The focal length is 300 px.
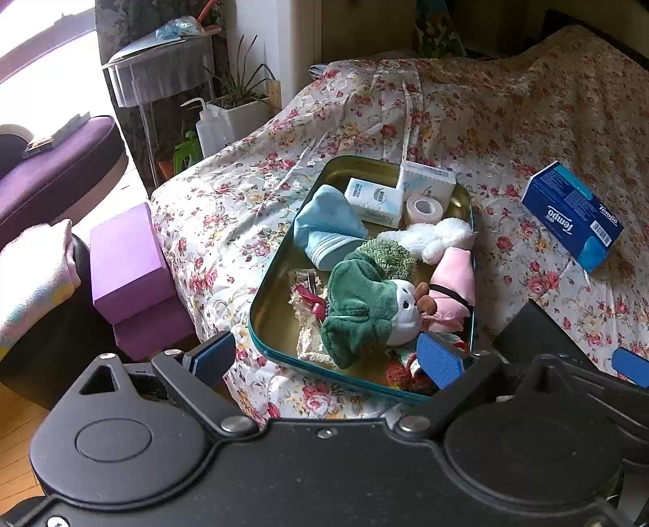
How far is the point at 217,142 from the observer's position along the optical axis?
26.18 inches

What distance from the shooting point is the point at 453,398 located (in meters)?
0.07

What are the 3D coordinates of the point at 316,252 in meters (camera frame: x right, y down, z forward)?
(-0.012, -0.012, 0.298)

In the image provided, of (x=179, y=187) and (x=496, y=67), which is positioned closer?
(x=179, y=187)

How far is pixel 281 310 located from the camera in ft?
0.96

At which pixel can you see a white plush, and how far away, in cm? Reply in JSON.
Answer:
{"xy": [434, 239], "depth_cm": 30.9}

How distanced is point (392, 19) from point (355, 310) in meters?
0.75

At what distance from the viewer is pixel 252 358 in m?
0.28

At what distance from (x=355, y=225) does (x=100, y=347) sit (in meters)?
0.47

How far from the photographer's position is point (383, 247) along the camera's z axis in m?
0.29

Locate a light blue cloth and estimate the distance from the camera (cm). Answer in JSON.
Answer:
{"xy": [324, 226], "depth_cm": 31.0}

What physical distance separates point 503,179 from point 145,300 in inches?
24.48

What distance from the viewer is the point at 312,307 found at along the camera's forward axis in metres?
0.27

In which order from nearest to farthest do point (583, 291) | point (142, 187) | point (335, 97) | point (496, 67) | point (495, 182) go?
point (583, 291), point (495, 182), point (335, 97), point (496, 67), point (142, 187)

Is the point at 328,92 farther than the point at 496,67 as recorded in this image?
No

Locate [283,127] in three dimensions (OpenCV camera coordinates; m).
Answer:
(-0.072, -0.221, 0.450)

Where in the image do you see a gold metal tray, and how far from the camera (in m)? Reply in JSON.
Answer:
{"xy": [276, 307], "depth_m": 0.292}

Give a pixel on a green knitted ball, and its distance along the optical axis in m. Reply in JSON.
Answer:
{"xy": [389, 255], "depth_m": 0.281}

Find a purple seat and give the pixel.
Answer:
(53, 170)

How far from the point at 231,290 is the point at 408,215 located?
225 mm

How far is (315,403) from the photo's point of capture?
0.25m

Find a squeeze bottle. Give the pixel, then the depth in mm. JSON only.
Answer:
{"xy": [207, 125], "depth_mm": 621}

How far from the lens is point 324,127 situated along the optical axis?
0.45 meters
